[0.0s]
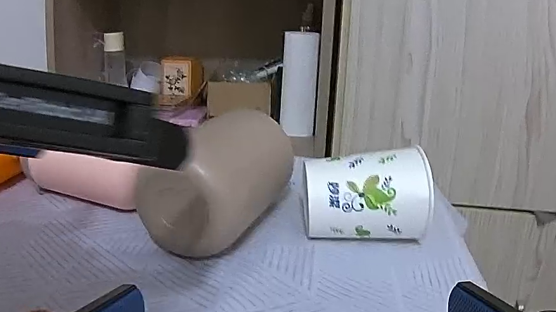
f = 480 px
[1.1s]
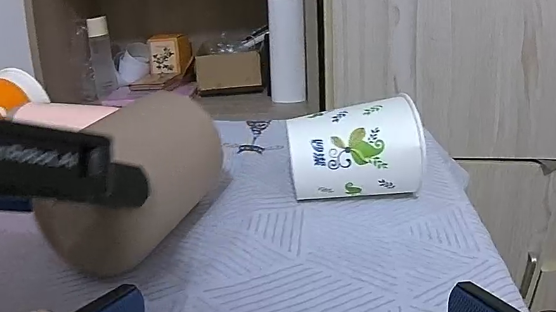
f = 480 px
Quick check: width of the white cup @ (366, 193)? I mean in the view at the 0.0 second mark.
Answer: That'd be about 6.1 cm.
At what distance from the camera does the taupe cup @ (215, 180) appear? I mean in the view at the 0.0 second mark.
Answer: The depth is 27.8 cm.
